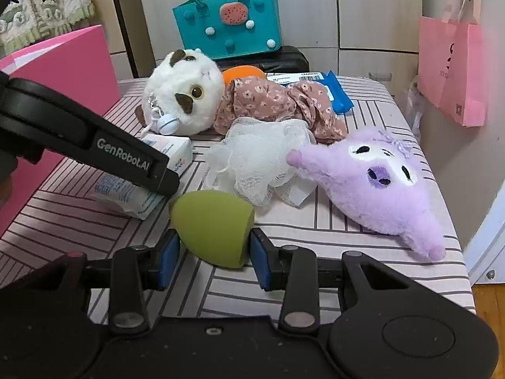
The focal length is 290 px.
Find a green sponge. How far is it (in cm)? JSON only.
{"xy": [213, 222], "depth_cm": 14.1}
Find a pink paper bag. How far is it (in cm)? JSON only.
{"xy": [451, 69], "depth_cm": 54.5}
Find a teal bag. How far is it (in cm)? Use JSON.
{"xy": [237, 22], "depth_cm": 76.4}
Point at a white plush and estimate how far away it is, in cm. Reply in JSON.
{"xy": [172, 83], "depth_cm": 23.4}
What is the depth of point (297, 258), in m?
0.093
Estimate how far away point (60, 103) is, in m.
0.088
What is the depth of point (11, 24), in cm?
73.7
